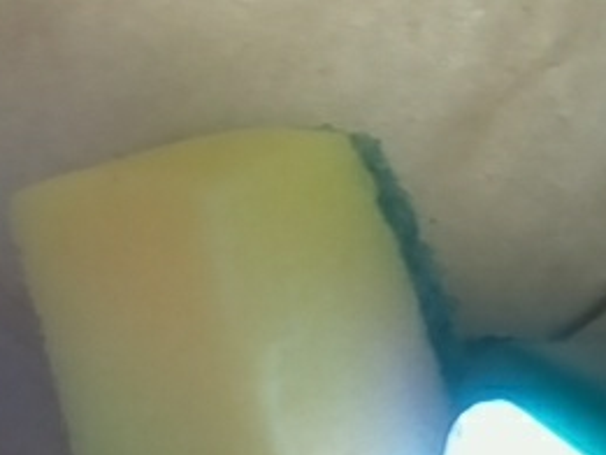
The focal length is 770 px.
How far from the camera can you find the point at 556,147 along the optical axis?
0.292ft

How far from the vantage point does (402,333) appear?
7.9 cm

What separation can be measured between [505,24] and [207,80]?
0.032m

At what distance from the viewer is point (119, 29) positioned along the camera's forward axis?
0.079m

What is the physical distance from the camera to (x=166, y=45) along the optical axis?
0.080m

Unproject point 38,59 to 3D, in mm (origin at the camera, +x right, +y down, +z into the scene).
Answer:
(-28, -18, 78)

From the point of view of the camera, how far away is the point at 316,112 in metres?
0.085

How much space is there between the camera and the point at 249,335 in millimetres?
70

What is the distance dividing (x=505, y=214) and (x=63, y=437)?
56 millimetres

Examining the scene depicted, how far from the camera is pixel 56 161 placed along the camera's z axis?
3.22 inches

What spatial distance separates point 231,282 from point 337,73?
0.028 meters

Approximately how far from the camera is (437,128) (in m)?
0.087

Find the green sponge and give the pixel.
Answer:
[233, 400]

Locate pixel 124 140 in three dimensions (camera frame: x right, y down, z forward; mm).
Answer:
(-19, -9, 82)
